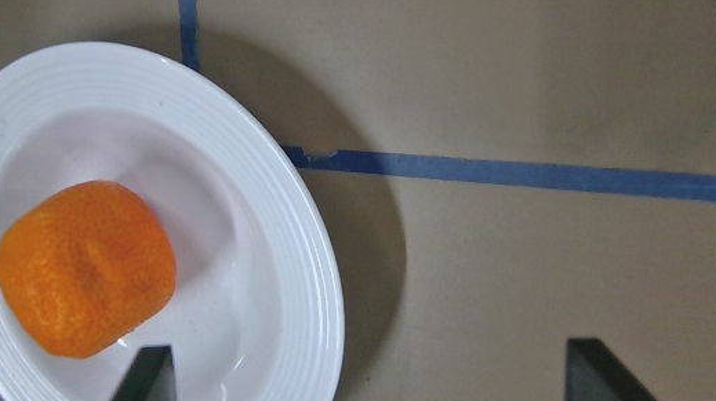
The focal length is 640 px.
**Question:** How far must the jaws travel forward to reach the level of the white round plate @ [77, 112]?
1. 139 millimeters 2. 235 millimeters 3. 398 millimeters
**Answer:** 1

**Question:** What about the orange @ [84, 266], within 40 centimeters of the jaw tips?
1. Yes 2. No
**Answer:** 1

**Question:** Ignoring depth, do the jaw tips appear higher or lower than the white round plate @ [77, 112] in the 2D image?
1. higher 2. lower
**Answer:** 2

